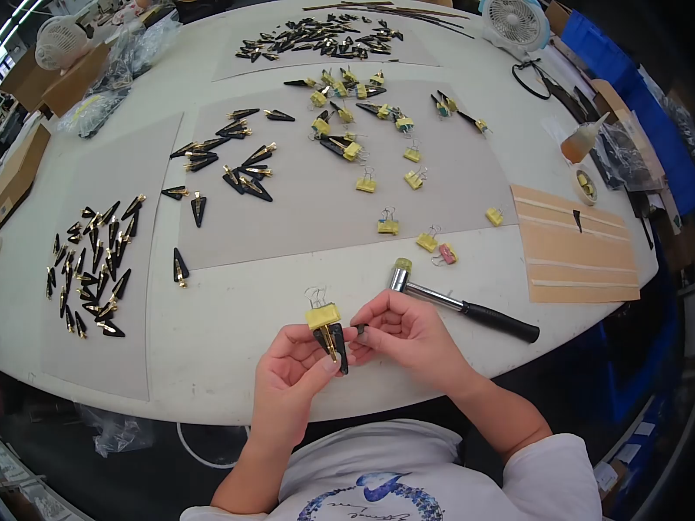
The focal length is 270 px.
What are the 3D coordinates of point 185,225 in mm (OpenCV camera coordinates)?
(-238, -53, 341)

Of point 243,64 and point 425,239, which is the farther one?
point 243,64

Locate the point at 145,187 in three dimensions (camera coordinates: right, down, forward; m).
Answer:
(-0.354, -0.133, 0.363)

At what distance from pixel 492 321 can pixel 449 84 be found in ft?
1.67

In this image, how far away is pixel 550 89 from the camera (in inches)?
21.14

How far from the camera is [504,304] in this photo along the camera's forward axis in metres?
0.33

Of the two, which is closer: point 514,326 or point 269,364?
point 269,364

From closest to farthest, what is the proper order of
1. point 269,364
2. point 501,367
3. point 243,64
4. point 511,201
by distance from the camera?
point 269,364 → point 501,367 → point 511,201 → point 243,64

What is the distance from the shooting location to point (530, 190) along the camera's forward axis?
40.0cm

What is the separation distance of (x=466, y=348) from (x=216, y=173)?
17.51 inches

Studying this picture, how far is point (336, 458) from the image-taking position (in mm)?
322

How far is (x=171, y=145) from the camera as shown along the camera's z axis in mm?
394

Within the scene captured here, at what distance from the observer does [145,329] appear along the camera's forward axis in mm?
287

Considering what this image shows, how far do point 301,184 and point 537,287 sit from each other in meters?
0.39

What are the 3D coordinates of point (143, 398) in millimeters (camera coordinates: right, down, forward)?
(-278, 195, 253)

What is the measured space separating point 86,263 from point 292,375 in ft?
1.40

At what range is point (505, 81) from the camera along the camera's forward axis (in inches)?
20.51

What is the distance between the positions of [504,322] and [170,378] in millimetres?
452

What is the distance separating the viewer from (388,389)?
0.940ft

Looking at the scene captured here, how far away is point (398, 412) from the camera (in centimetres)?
39.7

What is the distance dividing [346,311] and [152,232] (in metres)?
0.32

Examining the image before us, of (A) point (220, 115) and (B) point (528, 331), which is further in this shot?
(A) point (220, 115)

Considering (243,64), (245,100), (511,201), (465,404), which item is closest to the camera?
(465,404)
